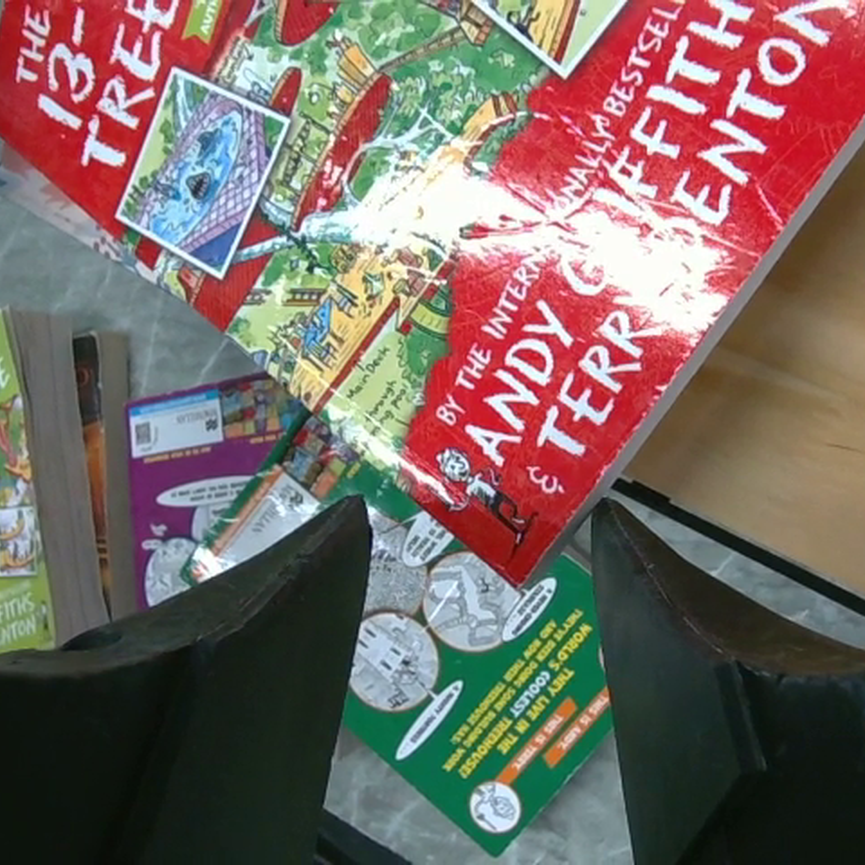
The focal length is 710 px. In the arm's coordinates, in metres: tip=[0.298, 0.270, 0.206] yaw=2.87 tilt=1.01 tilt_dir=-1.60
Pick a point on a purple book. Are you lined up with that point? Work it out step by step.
Purple book: at (202, 440)
Spot straight below the gripper: (477, 516)
Error right in the image ≈ -0.231 m
Error up in the image ≈ 0.033 m
Image right, in the arm's axes = (cos(yaw), sin(yaw)) = (cos(2.87), sin(2.87)) = (-0.963, 0.268)
Image up, in the arm's axes = (-sin(yaw), cos(yaw)) = (-0.268, -0.963)
Move = error right × image right + error up × image up = -0.231 × (-0.963, 0.268) + 0.033 × (-0.268, -0.963) = (0.214, -0.094) m
Goal = tip + move = (0.298, 0.270) + (0.214, -0.094) = (0.512, 0.176) m
Length of the move = √(0.214² + (-0.094)²) = 0.234 m
Lined up (within 0.02 m)? 0.234 ≥ 0.02, so no
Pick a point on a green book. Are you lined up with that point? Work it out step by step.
Green book: at (478, 692)
Spot straight below the gripper: (477, 516)
Error right in the image ≈ -0.068 m
Error up in the image ≈ -0.083 m
Image right, in the arm's axes = (cos(yaw), sin(yaw)) = (cos(2.87), sin(2.87)) = (-0.963, 0.268)
Image up, in the arm's axes = (-sin(yaw), cos(yaw)) = (-0.268, -0.963)
Move = error right × image right + error up × image up = -0.068 × (-0.963, 0.268) + (-0.083) × (-0.268, -0.963) = (0.088, 0.062) m
Goal = tip + move = (0.298, 0.270) + (0.088, 0.062) = (0.386, 0.332) m
Length of the move = √(0.088² + 0.062²) = 0.108 m
Lined up (within 0.02 m)? 0.108 ≥ 0.02, so no
